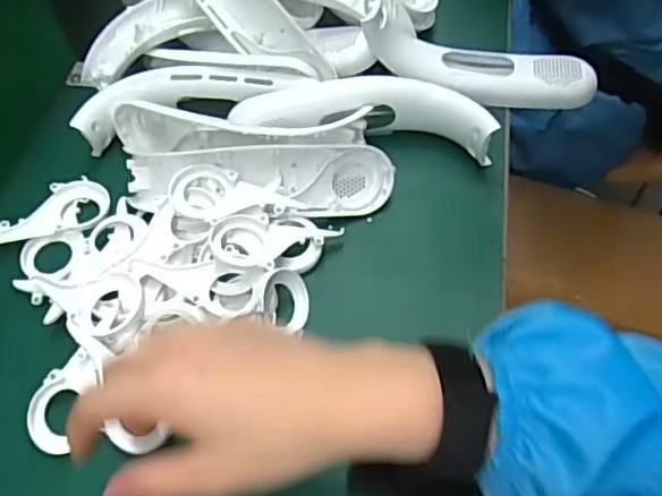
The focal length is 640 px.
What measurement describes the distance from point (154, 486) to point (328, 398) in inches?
3.30

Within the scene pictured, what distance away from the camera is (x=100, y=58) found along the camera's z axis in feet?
1.741

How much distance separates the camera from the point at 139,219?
47.4 cm

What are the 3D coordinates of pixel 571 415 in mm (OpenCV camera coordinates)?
(98, 68, 262)

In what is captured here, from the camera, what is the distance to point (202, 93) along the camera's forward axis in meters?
0.507

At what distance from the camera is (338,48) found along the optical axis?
1.747 feet

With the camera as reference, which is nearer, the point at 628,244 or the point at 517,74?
the point at 517,74

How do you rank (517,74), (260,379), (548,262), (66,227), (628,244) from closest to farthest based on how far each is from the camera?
1. (260,379)
2. (66,227)
3. (517,74)
4. (548,262)
5. (628,244)

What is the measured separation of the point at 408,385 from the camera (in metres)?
0.275

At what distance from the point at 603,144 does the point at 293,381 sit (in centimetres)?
70.5

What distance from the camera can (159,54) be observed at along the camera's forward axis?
1.720 feet

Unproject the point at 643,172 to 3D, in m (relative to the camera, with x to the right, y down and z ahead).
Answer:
(0.442, -0.107, 0.907)

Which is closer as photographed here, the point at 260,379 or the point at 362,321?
the point at 260,379

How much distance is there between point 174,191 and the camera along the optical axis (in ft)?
1.442

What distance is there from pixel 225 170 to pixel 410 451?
0.253 meters

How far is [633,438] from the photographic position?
0.262 m

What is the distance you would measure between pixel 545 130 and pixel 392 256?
17.06 inches

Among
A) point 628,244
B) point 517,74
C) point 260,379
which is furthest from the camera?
point 628,244

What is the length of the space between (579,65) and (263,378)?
0.403 metres

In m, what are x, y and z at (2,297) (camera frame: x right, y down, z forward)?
(-0.229, 0.034, 0.447)

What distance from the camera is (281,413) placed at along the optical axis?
0.262 meters

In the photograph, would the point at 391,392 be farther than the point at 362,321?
No

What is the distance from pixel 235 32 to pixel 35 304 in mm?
268
